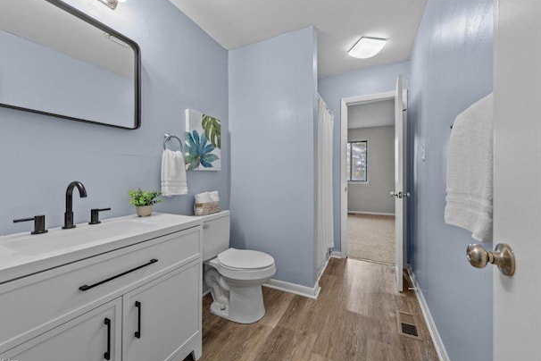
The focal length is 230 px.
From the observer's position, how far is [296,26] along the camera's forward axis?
206 centimetres

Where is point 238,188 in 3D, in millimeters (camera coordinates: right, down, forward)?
(-335, 81, 2421)

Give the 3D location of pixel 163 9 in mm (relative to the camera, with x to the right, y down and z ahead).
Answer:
(-814, -1306, 1722)

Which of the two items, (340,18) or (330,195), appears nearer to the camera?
(340,18)

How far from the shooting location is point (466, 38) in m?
1.04

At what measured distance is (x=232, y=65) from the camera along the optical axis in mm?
2440

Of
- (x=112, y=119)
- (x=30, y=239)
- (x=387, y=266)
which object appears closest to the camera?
(x=30, y=239)

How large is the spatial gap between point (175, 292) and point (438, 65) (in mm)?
2119

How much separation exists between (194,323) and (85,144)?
120cm

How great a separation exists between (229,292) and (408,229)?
2094mm

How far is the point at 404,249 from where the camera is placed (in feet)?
8.50

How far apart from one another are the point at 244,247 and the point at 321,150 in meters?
1.29

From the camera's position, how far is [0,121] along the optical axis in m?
0.99

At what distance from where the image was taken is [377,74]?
9.17 ft

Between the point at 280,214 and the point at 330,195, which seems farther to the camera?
the point at 330,195

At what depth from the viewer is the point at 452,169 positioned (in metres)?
1.00

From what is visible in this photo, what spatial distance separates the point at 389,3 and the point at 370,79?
1.09 metres

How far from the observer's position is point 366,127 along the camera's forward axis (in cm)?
614

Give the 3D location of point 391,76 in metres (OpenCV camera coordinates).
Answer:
(1.48, -1.27, 2.74)

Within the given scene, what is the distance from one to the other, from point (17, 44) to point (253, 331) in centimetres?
207

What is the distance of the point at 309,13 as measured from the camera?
1912 mm

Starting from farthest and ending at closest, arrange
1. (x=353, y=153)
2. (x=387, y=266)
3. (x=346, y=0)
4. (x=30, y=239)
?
(x=353, y=153), (x=387, y=266), (x=346, y=0), (x=30, y=239)

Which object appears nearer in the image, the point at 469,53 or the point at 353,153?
the point at 469,53
